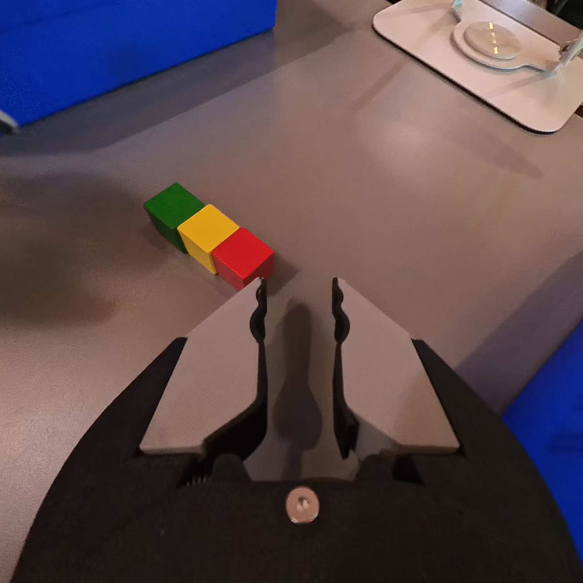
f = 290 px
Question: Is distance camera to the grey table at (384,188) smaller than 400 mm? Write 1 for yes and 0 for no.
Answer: 1

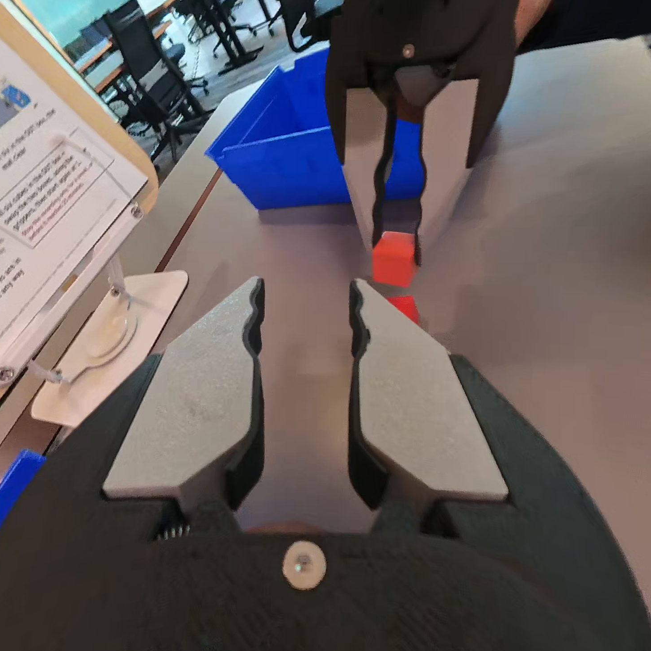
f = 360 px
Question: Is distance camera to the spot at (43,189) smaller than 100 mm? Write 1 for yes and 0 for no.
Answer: 0

